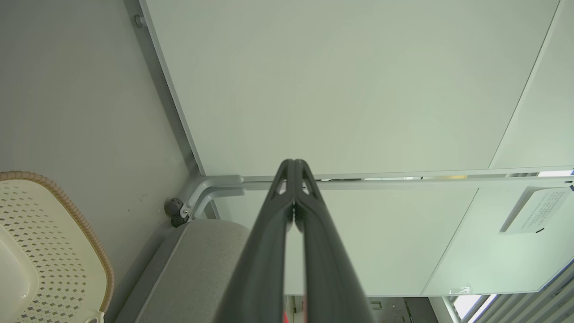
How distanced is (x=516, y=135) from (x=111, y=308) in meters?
1.366

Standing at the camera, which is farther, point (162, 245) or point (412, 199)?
point (412, 199)

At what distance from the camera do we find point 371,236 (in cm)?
108.7

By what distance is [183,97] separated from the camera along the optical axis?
74.8 centimetres

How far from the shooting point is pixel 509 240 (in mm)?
1051

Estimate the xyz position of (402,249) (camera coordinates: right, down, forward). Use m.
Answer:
(0.594, 0.488, 1.126)

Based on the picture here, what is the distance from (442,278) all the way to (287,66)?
147.9 cm

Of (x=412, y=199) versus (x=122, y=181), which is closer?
(x=122, y=181)

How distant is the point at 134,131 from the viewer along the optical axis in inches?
25.73

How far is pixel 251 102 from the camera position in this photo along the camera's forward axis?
0.746 metres

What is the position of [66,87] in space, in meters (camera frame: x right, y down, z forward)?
(-0.485, -0.148, 0.457)

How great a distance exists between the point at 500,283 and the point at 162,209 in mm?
1914

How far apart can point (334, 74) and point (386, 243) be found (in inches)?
35.33

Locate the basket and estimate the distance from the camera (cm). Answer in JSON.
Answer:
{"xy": [54, 251], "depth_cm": 35.3}

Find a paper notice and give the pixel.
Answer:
(535, 211)

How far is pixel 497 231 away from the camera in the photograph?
1019 millimetres

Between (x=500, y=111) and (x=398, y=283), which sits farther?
(x=398, y=283)

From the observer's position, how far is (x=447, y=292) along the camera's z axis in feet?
4.276

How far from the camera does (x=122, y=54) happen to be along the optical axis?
0.612 m
